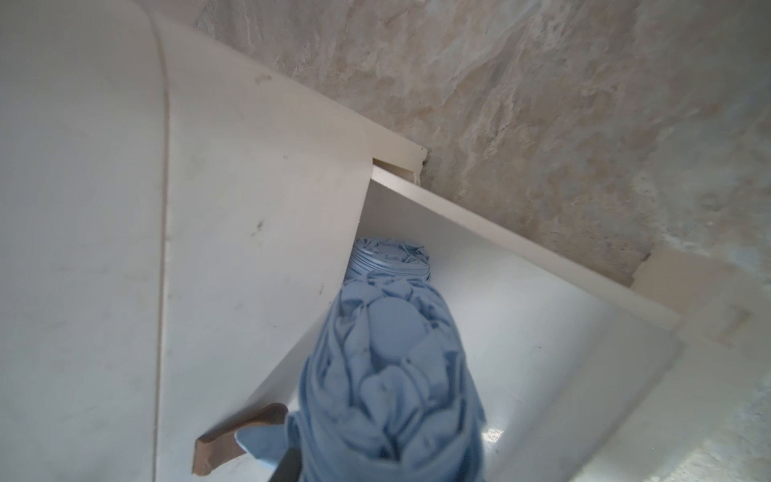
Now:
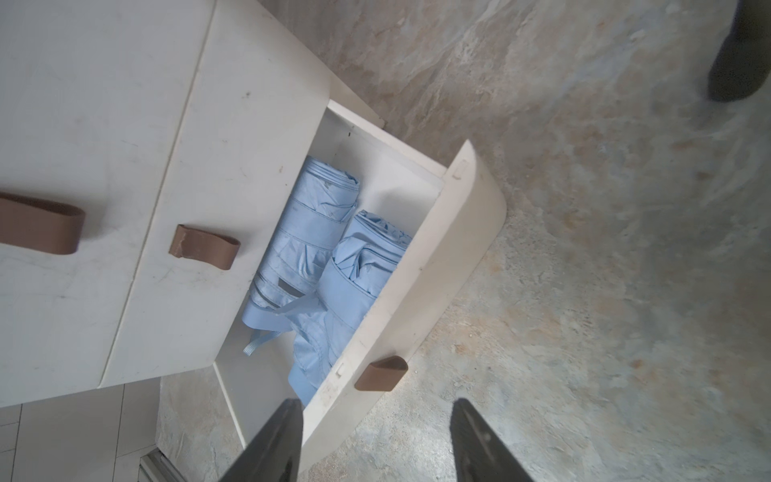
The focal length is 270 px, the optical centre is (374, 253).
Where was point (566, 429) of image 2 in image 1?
out of view
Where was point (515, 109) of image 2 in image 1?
[668, 114]
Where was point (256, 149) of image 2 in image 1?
[286, 288]
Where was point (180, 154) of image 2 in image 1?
[172, 368]
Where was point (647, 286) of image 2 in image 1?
out of view
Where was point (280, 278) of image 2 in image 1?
hidden
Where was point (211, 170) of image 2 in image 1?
[227, 353]
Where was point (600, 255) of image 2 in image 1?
out of view
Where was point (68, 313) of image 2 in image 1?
out of view
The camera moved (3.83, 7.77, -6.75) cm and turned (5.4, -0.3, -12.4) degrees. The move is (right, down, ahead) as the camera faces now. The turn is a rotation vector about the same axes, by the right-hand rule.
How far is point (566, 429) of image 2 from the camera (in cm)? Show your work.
In image 1: out of view, so can't triangulate
Estimated depth: about 15.7 cm
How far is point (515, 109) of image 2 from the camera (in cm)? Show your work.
In image 1: (668, 114)
Lens distortion: small, but non-square pixels can throw off triangulation
Estimated depth: about 18.8 cm
